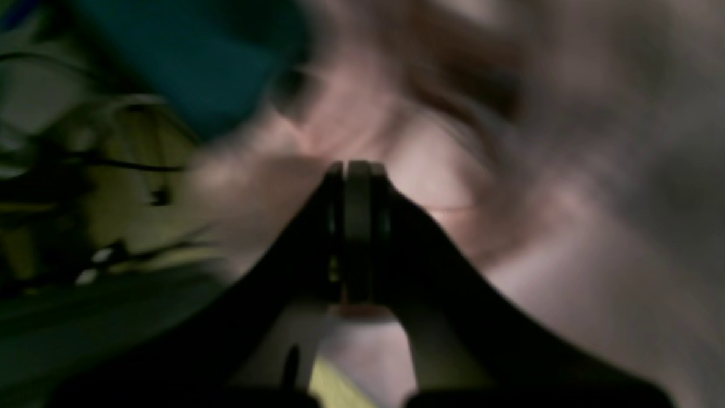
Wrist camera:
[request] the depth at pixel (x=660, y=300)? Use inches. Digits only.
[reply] 5.0
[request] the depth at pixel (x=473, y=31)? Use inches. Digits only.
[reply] 5.6
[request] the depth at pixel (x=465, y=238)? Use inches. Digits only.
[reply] 5.8
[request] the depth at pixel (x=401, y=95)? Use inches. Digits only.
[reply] 6.0
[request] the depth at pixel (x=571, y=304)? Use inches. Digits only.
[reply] 5.3
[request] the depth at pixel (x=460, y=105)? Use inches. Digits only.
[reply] 5.7
